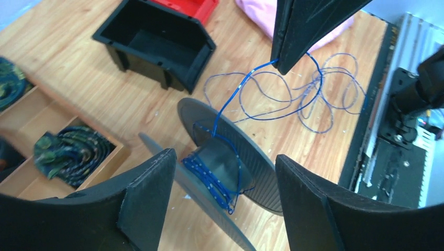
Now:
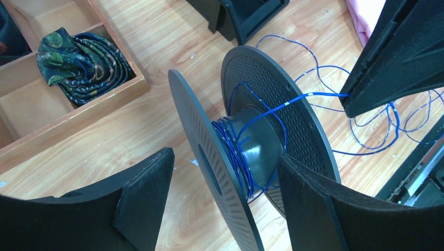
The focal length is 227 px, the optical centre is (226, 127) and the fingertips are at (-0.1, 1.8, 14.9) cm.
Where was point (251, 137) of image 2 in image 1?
[216, 159]
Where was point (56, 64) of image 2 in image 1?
[50, 160]
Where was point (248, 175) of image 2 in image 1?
[220, 187]
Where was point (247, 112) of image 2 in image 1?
[207, 141]
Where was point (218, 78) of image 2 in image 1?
[182, 123]
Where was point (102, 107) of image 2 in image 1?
[97, 181]
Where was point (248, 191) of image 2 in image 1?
[225, 198]
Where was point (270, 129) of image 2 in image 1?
[226, 148]
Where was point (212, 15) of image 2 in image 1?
[160, 78]
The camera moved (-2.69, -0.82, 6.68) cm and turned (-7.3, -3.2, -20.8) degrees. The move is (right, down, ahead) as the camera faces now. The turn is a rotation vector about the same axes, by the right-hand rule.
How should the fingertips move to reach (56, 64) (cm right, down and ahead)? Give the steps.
In image 1: (50, 160)
Lens distortion: small
Without the rotation = (50, 160) rotated by (7.3, 3.2, 20.8) degrees = (73, 71)
Parallax in x = 73 - 56 = 17 px
Pixels from centre = 73 - 226 = -153 px
Depth = (focal length * move right - pixels from centre * move ahead) / parallax = (227 * (-2.69) - (-153) * 6.68) / 17 = (-610.63 - (-1022.04)) / 17 = 411.41 / 17 = 24.2 cm
Right of the camera ≈ -18.4 cm
Down from the camera ≈ -6.8 cm
Offset = (right, down, depth) - fingertips = (-18.4, -6.8, 24.2) - (-0.1, 1.8, 14.9) = (-18.3, -8.6, 9.3) cm
Is that point where the fingertips would close? no
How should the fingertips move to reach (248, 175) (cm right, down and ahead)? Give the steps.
In image 1: (220, 187)
Lens distortion: small
Without the rotation = (220, 187) rotated by (7.3, 3.2, 20.8) degrees = (217, 154)
Parallax in x = 217 - 248 = -31 px
Pixels from centre = 217 - 226 = -9 px
Depth = (focal length * move right - pixels from centre * move ahead) / parallax = (227 * (-2.69) - (-9) * 6.68) / (-31) = (-610.63 - (-60.12)) / (-31) = -550.51 / (-31) = 17.8 cm
Right of the camera = (x - centre x) * depth / focal length = (248 - 226) * 17.8 / 227 = 1.7 cm
Down from the camera = (y - centre y) * depth / focal length = (175 - 127) * 17.8 / 227 = 3.8 cm
Offset = (right, down, depth) - fingertips = (1.7, 3.8, 17.8) - (-0.1, 1.8, 14.9) = (1.8, 2.0, 2.9) cm
Is that point where the fingertips would close? no
